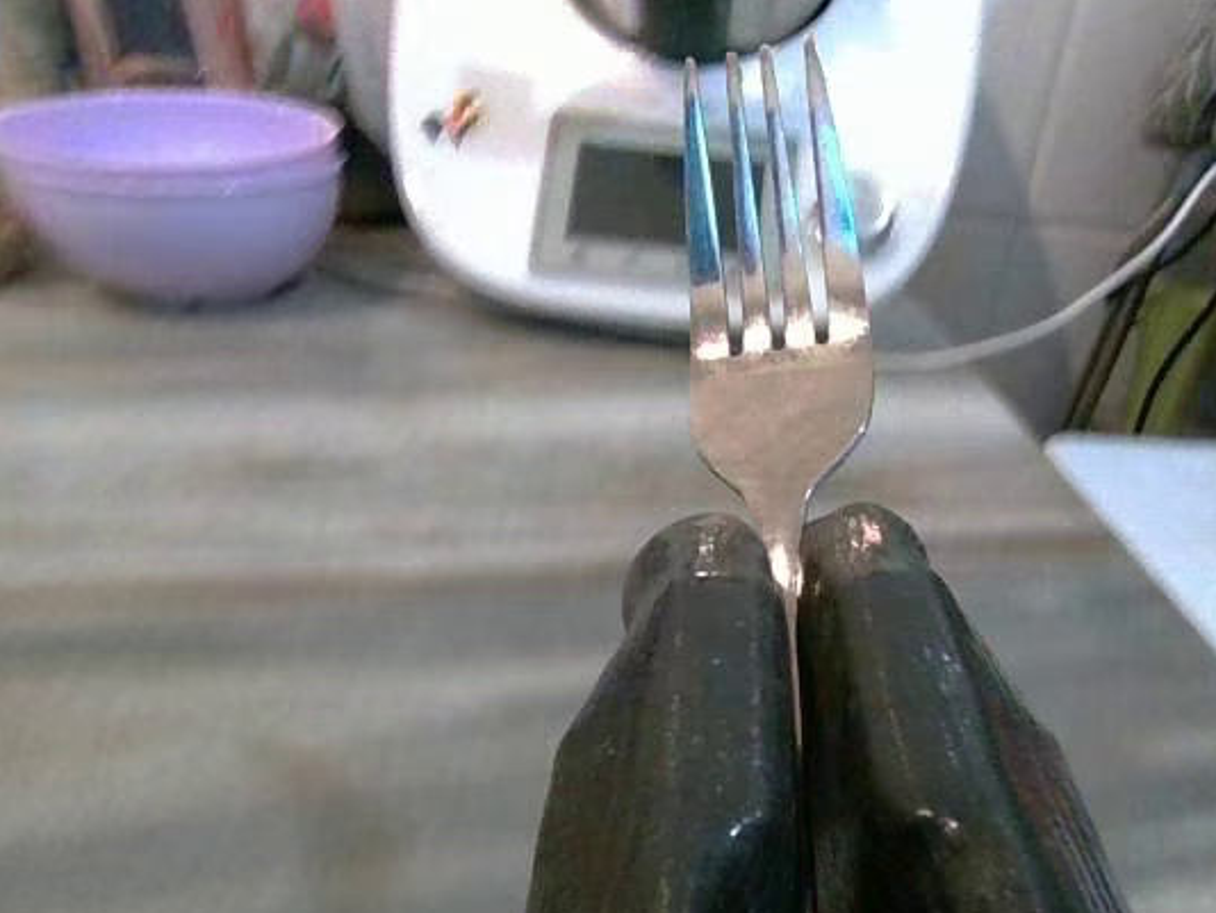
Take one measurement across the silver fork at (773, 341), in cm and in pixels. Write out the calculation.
Physical size: about 2.3 cm
Edges: (694, 344), (869, 339)
Size in the image = sqrt((869 - 694)^2 + (344 - 339)^2) = 175 px
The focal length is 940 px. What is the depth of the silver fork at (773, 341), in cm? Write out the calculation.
Distance = focal length * physical size / size in the image = 940 * 2.3 / 175 = 12.4 cm
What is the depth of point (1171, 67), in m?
0.63
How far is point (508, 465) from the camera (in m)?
0.34
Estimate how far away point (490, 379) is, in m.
0.41
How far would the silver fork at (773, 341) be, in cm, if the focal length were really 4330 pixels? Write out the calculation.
Distance = focal length * physical size / size in the image = 4330 * 2.3 / 175 = 56.9 cm
